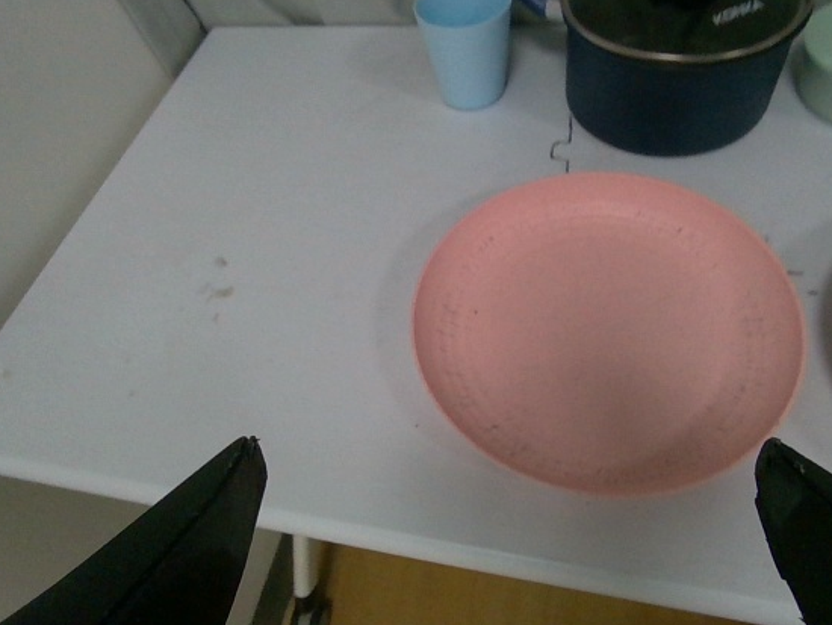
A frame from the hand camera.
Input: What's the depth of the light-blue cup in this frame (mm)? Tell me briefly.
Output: Maybe 460 mm.
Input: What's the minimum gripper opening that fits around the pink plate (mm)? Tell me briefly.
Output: Looks like 227 mm.
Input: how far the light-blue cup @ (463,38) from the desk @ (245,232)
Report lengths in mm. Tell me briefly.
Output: 227 mm
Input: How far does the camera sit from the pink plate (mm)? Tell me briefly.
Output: That's 385 mm.
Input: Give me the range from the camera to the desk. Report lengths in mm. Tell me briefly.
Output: It's 482 mm away.
